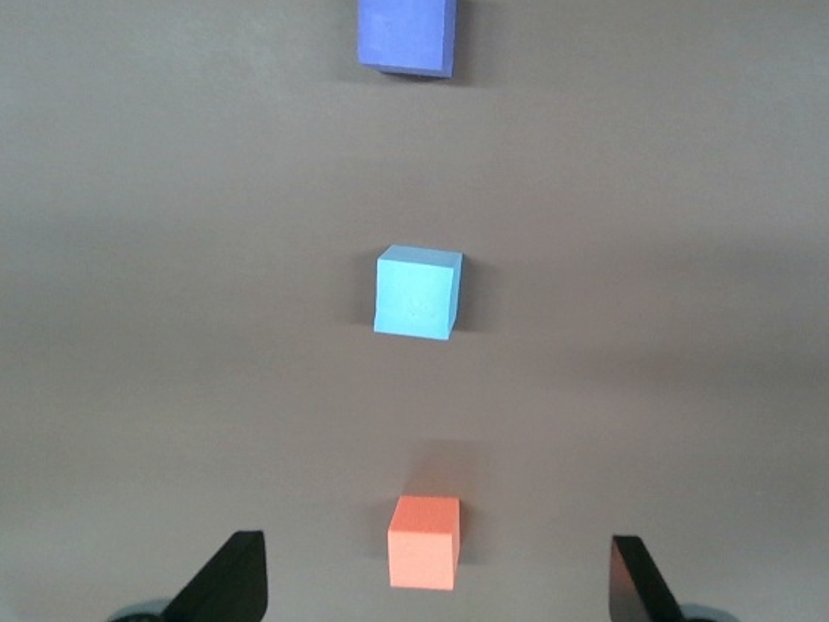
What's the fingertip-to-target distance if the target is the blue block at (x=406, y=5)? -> The blue block at (x=406, y=5) is 36.8 cm away.
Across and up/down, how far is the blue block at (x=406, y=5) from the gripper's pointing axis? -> Shift 3.8 cm left and 25.4 cm up.
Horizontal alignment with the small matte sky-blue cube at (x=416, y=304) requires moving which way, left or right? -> left
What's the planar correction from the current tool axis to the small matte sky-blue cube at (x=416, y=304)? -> Move 3.9 cm left and 4.7 cm up.
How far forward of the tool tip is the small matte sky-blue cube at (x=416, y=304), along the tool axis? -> Still 31.2 cm.
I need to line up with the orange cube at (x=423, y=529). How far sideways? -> Around 4.1 cm left.
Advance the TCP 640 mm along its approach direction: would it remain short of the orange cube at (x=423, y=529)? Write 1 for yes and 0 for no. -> 0
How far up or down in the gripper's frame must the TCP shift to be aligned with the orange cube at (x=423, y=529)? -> It's 16.7 cm down.
